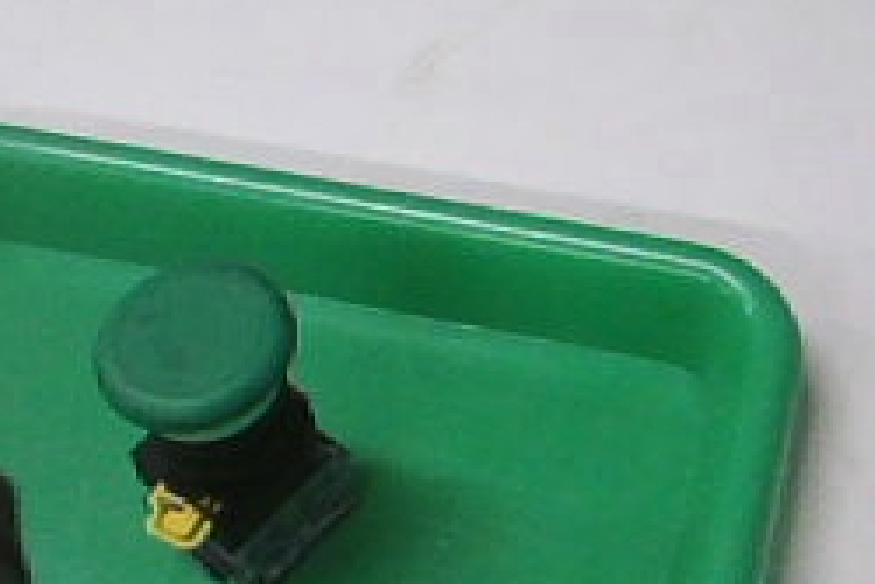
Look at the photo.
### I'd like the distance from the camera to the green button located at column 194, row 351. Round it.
About 33 cm

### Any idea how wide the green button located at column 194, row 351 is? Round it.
About 4 cm

